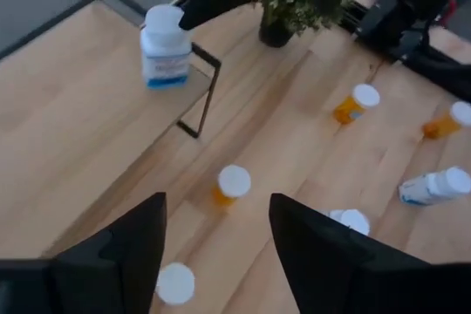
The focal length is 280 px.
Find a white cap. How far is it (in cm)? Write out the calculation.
Pixel: (235, 180)
Edge pixels: (218, 181), (250, 181)
Apparent size = 250 - 218 = 32 px
Real size ~ 4.4 cm
Depth = focal length * real size / apparent size = 280 * 4.4 / 32 = 38.5 cm
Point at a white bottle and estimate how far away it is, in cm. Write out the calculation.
Pixel: (165, 40)
Edge pixels: (140, 46), (190, 46)
Apparent size = 190 - 140 = 50 px
Real size ~ 4.9 cm
Depth = focal length * real size / apparent size = 280 * 4.9 / 50 = 27.4 cm
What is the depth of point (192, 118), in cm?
49.0
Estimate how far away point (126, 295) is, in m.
0.062
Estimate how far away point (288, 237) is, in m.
0.091
